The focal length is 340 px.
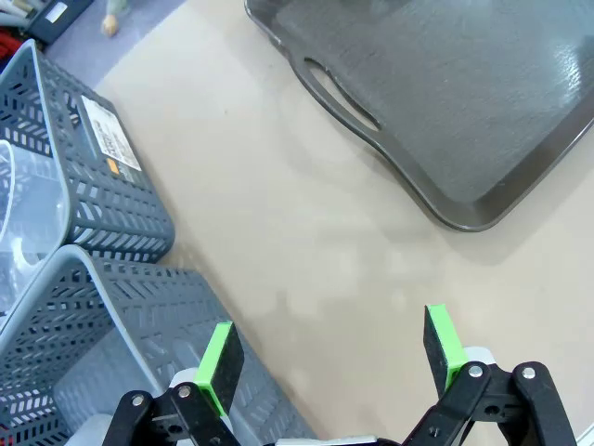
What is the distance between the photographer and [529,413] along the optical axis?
68 mm

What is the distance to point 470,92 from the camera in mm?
228

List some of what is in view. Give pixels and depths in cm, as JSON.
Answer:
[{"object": "dark tray", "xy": [445, 102], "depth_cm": 23.2}, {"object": "grey baskets", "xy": [110, 307], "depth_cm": 13.9}]

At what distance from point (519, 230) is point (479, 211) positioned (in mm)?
42

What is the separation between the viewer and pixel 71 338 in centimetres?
23.9

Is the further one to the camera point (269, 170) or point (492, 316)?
point (269, 170)

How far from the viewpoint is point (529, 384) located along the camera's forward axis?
0.075 meters

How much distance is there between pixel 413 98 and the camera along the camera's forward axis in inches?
9.38

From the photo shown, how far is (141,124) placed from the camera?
0.300 meters

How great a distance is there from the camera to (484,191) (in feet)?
0.724

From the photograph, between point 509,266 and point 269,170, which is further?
point 269,170

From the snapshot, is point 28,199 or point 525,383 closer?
point 525,383

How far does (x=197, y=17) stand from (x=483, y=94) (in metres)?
0.292

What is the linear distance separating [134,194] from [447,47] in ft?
0.922

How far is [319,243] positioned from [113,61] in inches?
74.95

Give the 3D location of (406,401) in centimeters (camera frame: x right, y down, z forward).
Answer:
(8.0, 13.0, 22.2)

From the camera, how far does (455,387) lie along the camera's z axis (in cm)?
8.2

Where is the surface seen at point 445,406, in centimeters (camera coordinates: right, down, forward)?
(4.0, 4.8, 7.7)
